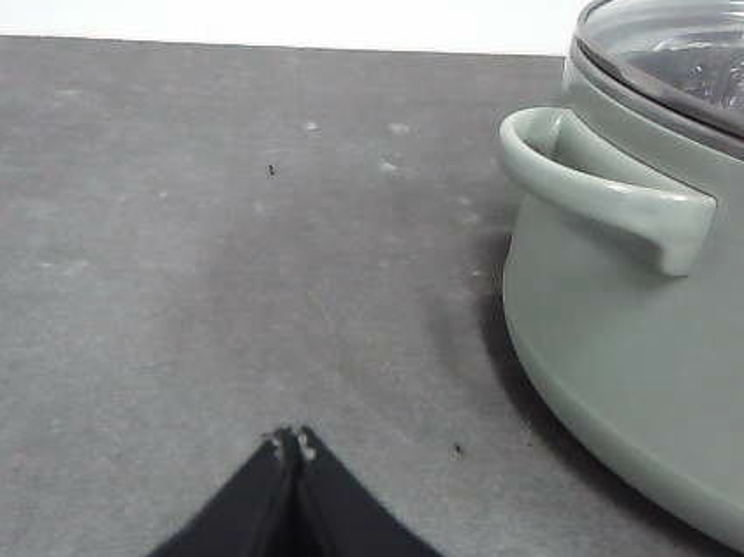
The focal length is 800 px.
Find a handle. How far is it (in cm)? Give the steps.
Pixel: (660, 211)
Endpoints: (503, 123), (700, 244)
Size in the image = √((700 - 503)² + (244 - 123)²) = 231 px
Real size ≈ 6.7 cm
Distance from the camera = focal length × real size / size in the image = 800 × 6.7 / 231 = 23.2 cm
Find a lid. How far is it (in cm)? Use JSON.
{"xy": [730, 76], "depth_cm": 34.5}
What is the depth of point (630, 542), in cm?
27.2
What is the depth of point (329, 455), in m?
0.117
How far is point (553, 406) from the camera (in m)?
0.296
